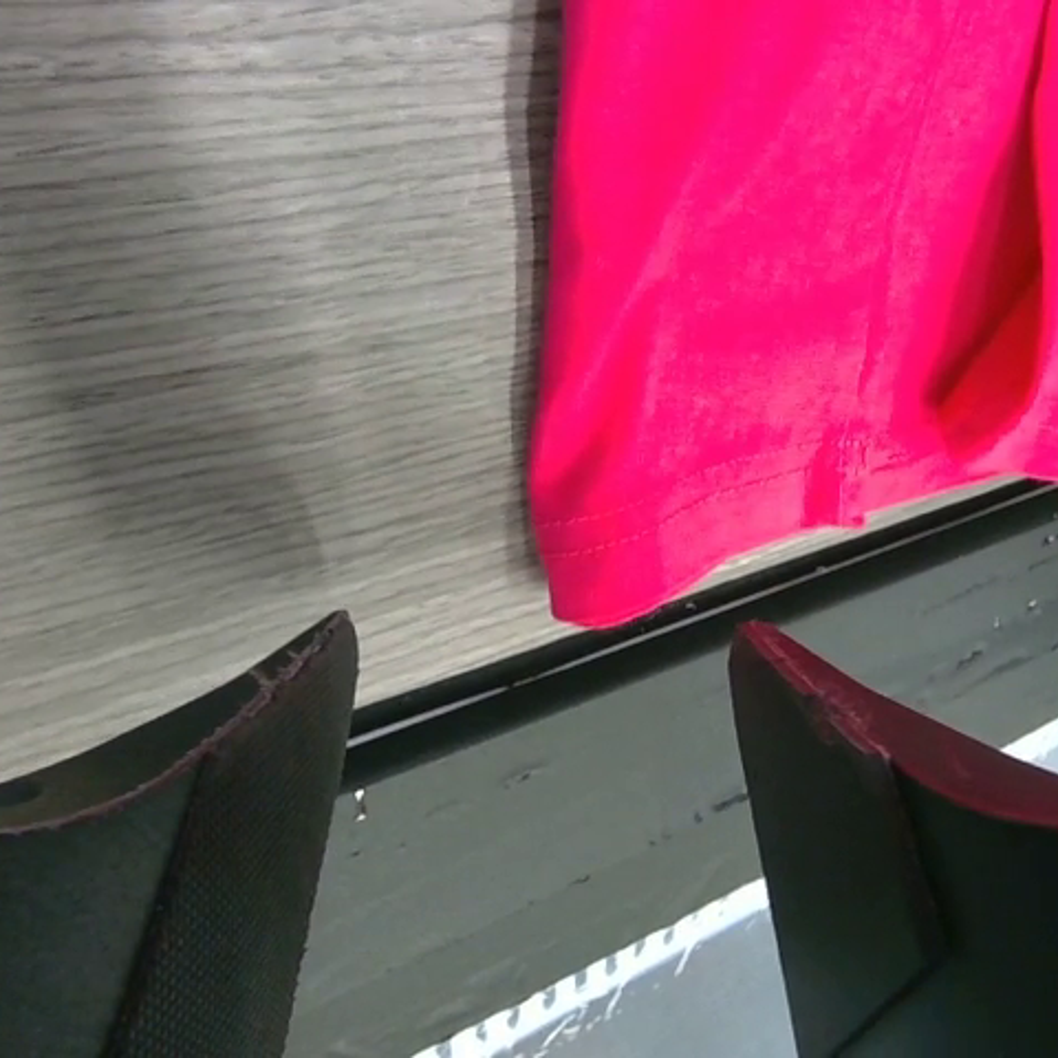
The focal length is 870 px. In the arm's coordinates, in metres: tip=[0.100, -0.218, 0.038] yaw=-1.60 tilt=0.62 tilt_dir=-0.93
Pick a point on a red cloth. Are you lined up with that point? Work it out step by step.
Red cloth: at (887, 252)
Where the gripper would land if it went straight down: (481, 566)
Gap right in the picture ~ 0.093 m
Gap up in the picture ~ 0.053 m
Picture right, in the arm's axes = (cos(yaw), sin(yaw)) = (cos(-1.60), sin(-1.60)) = (-0.029, -1.000)
Picture up, in the arm's axes = (-sin(yaw), cos(yaw)) = (1.000, -0.029)
Move = gap right * picture right + gap up * picture up = 0.093 * (-0.029, -1.000) + 0.053 * (1.000, -0.029) = (0.050, -0.095) m
Goal = tip + move = (0.100, -0.218) + (0.050, -0.095) = (0.150, -0.313) m
Distance to move = sqrt(0.050**2 + (-0.095)**2) = 0.107 m
Lined up (within 0.02 m)? 0.107 >= 0.02, so no
